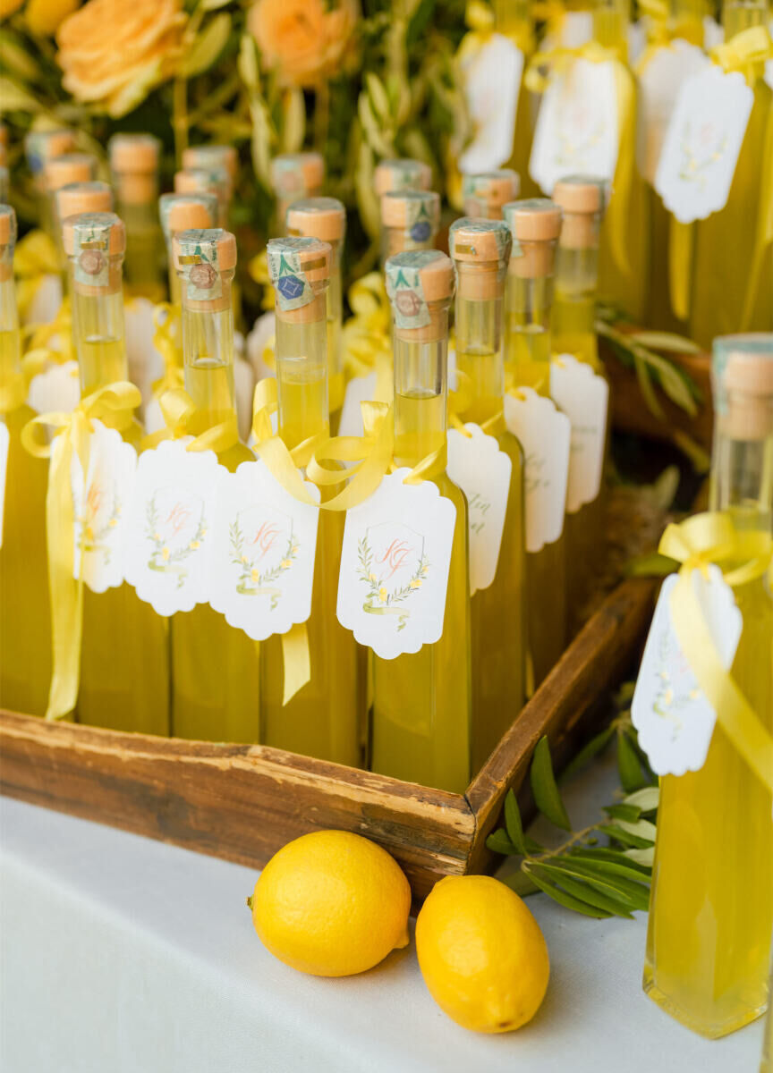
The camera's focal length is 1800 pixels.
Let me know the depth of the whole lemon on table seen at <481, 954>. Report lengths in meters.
0.740
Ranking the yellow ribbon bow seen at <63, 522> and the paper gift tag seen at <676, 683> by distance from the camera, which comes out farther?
yellow ribbon bow
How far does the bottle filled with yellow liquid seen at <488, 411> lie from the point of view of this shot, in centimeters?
85.4
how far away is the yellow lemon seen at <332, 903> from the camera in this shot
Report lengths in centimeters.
77.1
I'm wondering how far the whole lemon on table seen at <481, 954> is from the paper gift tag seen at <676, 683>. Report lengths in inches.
5.5
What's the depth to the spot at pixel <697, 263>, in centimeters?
107.9
